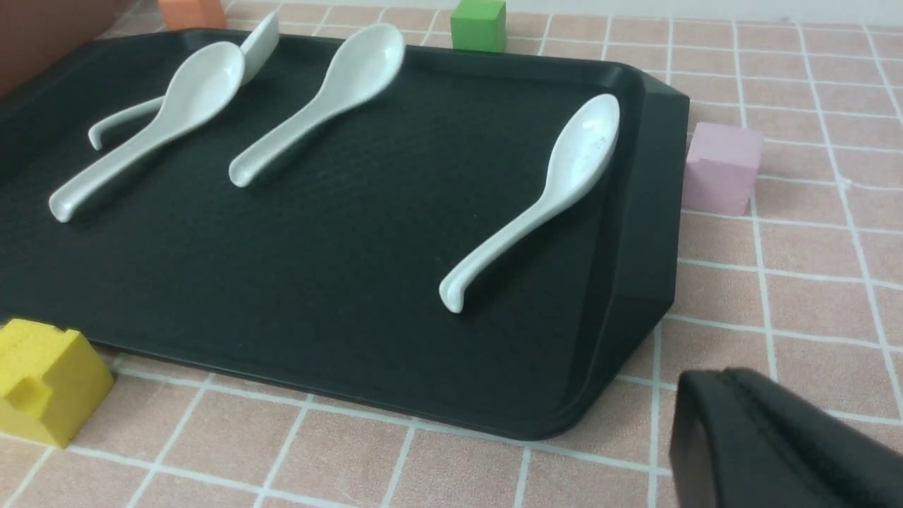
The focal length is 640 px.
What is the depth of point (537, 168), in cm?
39.8
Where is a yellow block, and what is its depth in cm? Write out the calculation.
Position in the image: (41, 381)
Edge pixels: (37, 442), (62, 329)
Size in pixels = sqrt((62 - 37)^2 + (442 - 329)^2) = 116 px
Physical size ≈ 5.0 cm
Distance from the camera = focal length * physical size / size in pixels = 640 * 5.0 / 116 = 27.6 cm
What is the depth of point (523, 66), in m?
0.470
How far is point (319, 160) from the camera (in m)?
0.415
